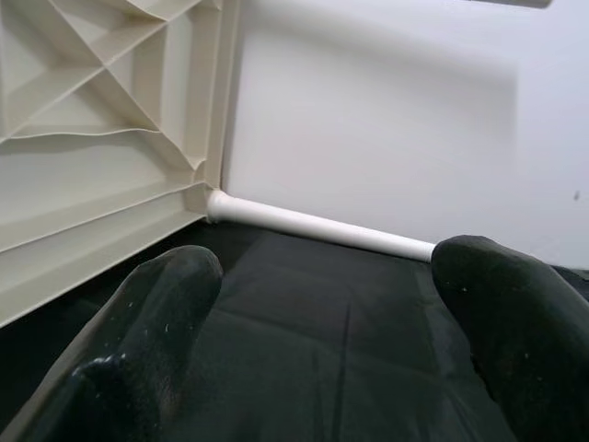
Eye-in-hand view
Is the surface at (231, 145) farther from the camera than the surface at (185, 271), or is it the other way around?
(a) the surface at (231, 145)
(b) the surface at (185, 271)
(a) the surface at (231, 145)
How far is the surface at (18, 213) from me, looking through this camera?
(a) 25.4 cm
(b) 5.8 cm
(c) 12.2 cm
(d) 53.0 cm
(a) 25.4 cm
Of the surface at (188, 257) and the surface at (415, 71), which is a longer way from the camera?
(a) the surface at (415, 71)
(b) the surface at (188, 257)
(a) the surface at (415, 71)
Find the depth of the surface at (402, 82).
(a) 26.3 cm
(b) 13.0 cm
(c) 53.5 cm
(c) 53.5 cm
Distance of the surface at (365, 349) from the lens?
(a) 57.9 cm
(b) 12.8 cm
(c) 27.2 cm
(c) 27.2 cm
